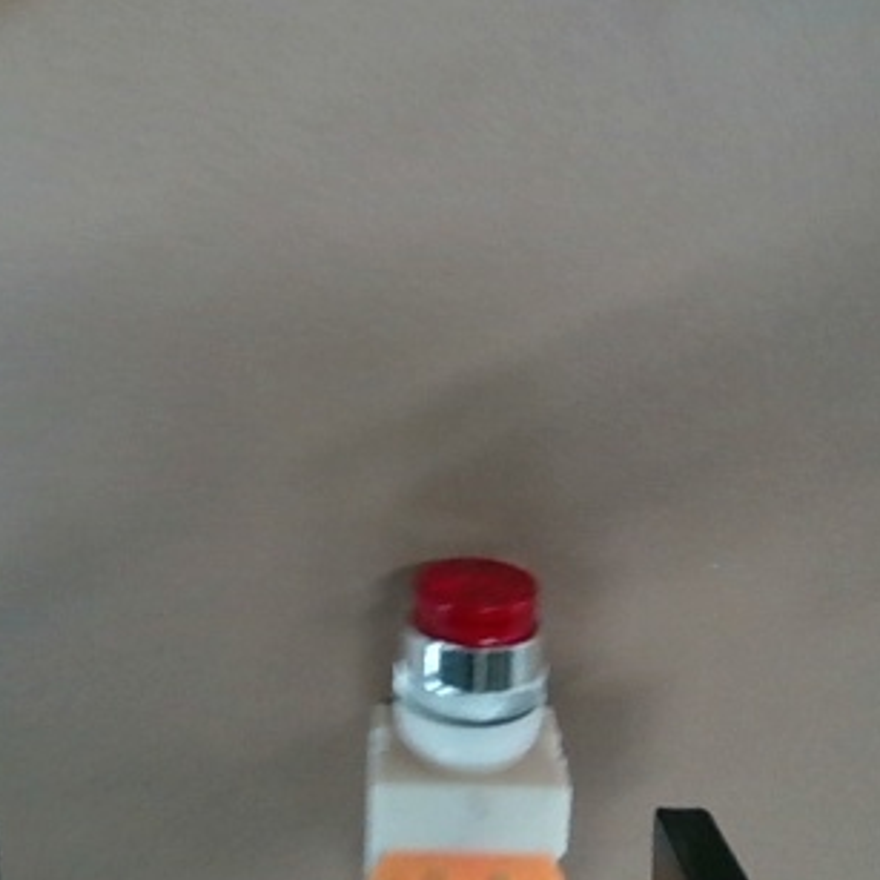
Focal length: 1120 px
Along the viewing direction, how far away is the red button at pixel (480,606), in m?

0.198 meters

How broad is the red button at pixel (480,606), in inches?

0.8 inches

